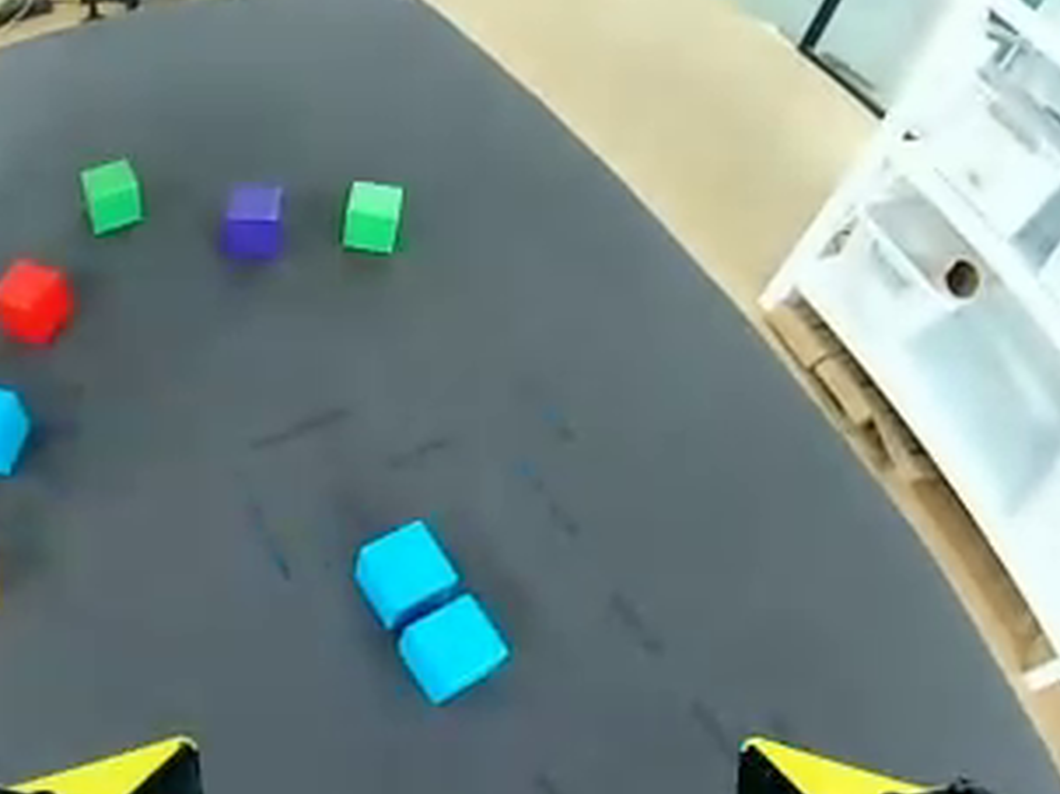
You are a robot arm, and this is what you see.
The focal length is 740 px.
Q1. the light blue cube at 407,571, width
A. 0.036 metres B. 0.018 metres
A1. A

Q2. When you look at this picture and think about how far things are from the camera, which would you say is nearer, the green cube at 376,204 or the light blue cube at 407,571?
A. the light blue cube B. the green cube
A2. A

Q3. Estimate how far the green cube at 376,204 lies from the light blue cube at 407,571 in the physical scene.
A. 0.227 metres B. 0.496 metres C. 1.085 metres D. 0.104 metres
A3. A

